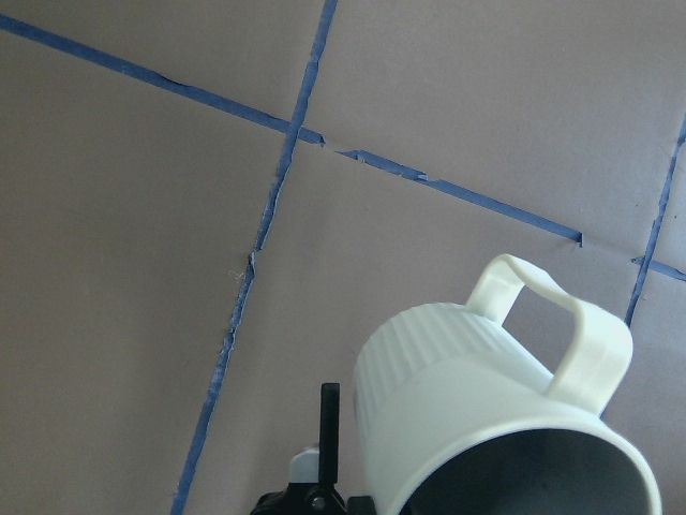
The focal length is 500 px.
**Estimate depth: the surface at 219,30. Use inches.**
15.2

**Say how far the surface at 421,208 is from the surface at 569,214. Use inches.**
6.3

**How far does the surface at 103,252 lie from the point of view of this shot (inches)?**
14.8

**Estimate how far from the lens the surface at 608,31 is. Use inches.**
19.3

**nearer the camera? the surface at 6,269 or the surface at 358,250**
surface at 6,269

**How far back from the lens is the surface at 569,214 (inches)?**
19.4

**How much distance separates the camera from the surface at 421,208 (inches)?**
17.6

